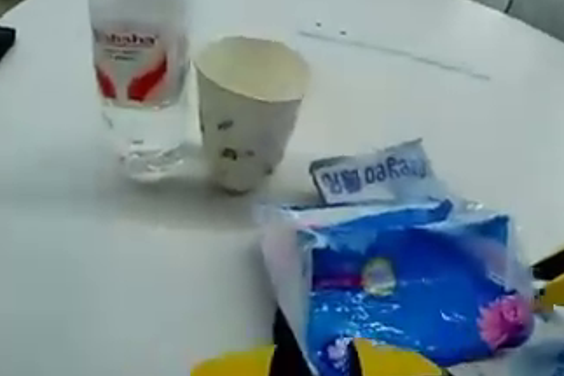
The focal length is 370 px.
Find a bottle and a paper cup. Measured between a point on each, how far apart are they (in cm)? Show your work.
Bottle: at (142, 51), depth: about 15.9 cm
Paper cup: at (245, 111), depth: about 18.3 cm
Gap across the image: about 5.7 cm
Depth gap = 18.3 - 15.9 = 2.4 cm
Total distance = sqrt(gap across the image^2 + depth gap^2) = sqrt(5.7^2 + 2.4^2) = 6.2 cm
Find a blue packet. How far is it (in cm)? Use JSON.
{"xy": [407, 289], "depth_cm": 17.0}
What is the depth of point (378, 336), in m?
0.147
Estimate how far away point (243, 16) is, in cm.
44.7
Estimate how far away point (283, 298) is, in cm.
14.9
